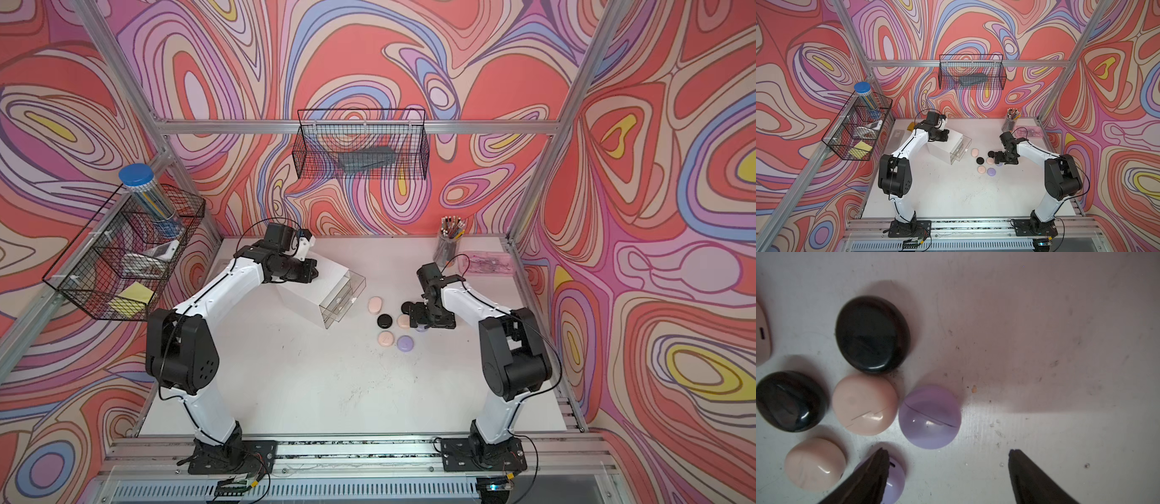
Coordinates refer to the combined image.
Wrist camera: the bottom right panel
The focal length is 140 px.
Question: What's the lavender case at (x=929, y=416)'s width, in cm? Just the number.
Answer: 4.7

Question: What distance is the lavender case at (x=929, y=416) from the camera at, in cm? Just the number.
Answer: 10.1

